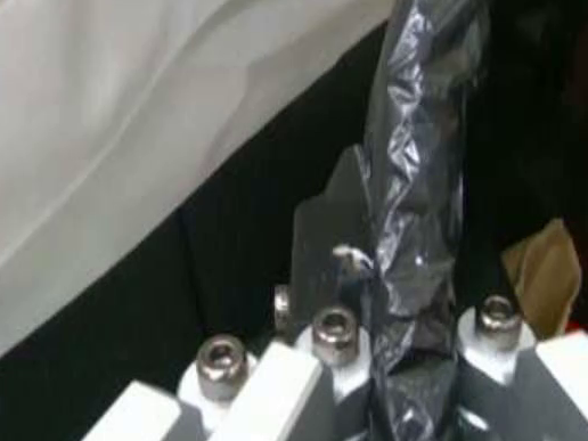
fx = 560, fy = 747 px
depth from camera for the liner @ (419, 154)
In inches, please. 4.0 inches
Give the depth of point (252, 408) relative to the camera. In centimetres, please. 7.9 centimetres
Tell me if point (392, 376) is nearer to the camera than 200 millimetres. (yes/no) Yes
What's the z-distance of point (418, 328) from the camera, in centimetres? 9.5 centimetres
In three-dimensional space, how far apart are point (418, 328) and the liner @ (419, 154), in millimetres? 24 millimetres
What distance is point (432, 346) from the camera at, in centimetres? 9.5 centimetres
